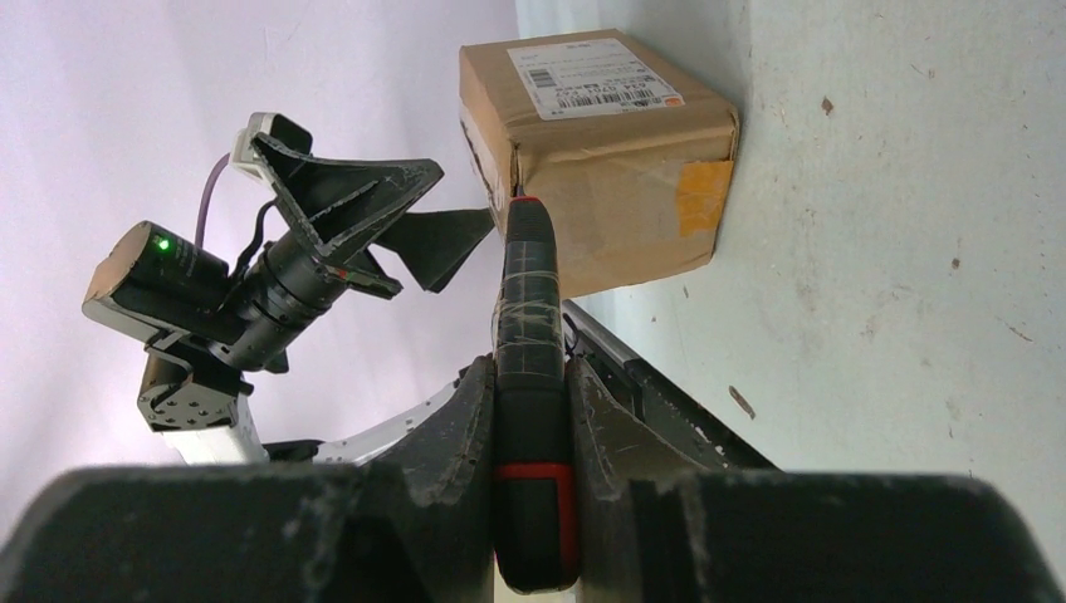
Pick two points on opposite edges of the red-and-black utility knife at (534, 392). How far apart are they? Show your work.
True span ≈ 1.6 cm
Endpoints: (495, 395), (566, 391)
Span in the image = √((566 - 495)² + (395 - 391)²) = 71 px
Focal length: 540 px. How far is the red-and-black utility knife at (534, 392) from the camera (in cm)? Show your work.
Depth = focal length × true span / span in the image = 540 × 1.6 / 71 = 12.2 cm
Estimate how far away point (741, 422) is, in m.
0.332
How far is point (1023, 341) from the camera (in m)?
0.161
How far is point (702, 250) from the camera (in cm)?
32.7
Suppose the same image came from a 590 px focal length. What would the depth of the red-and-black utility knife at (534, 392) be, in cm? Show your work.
Depth = focal length × true span / span in the image = 590 × 1.6 / 71 = 13.3 cm
